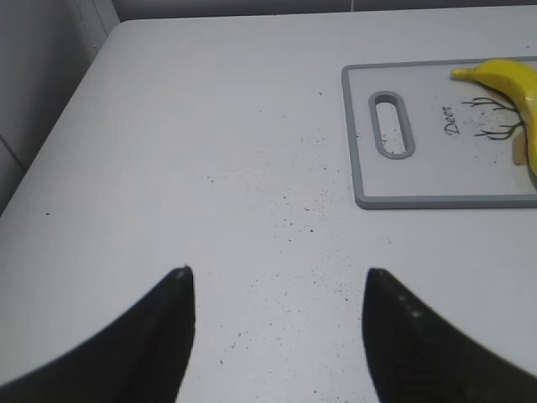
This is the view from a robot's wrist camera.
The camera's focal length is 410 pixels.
whats the distance gripper tips -> the board seen at column 360, row 134
Measure in m. Answer: 0.37
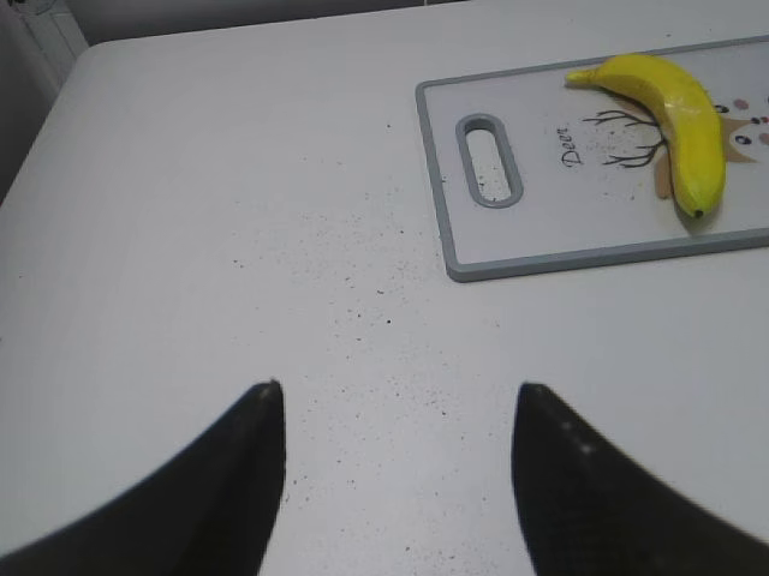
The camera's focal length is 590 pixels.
whats the distance gripper tips -> the board seen at column 577, row 255
Measure in m. Answer: 0.31
